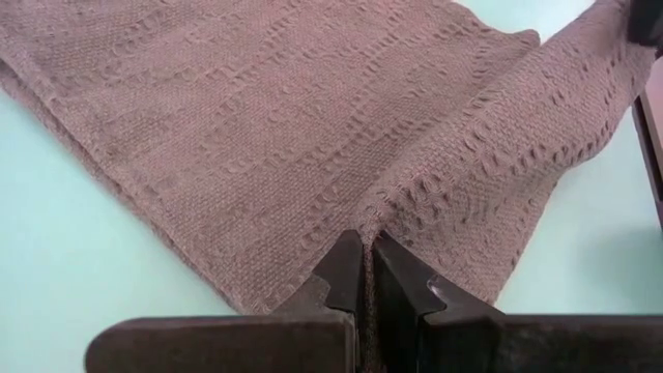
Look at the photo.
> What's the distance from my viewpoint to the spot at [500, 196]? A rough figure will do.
~0.14m
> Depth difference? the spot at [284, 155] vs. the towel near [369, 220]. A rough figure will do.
~0.06m
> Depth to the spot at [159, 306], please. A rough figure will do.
~0.14m
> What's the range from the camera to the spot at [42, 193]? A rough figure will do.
~0.15m
